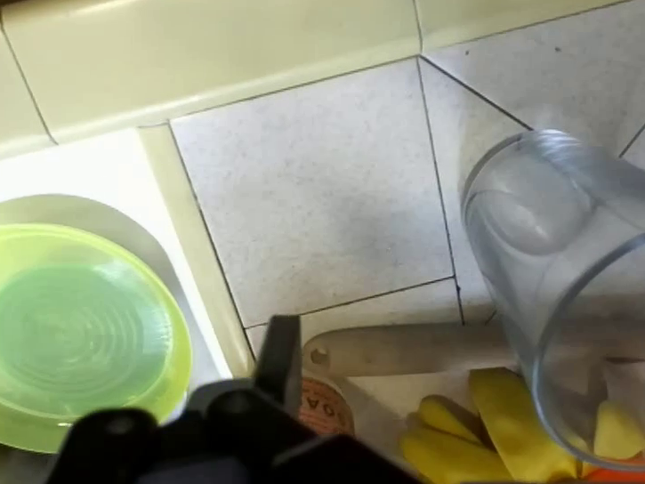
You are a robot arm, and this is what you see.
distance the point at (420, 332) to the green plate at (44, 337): 278 mm
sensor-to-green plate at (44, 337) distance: 459 mm
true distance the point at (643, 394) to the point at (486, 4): 220 mm
